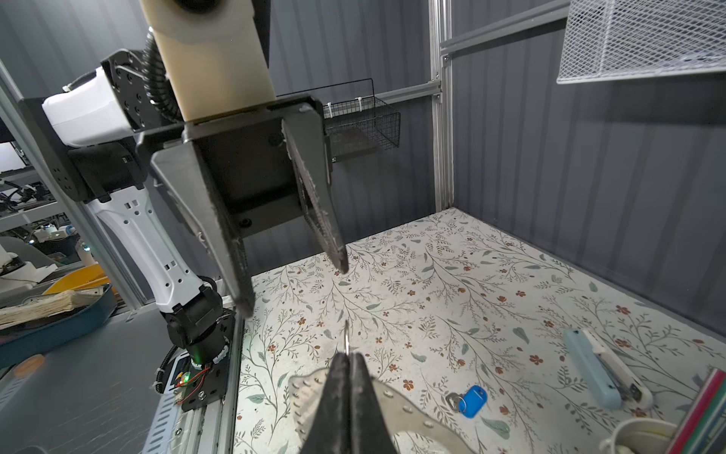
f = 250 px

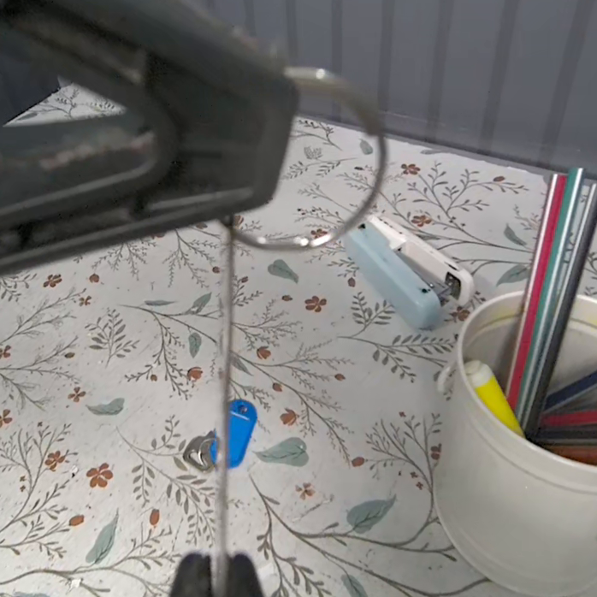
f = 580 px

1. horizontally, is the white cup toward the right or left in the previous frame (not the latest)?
Right.
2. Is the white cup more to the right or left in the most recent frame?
Right.
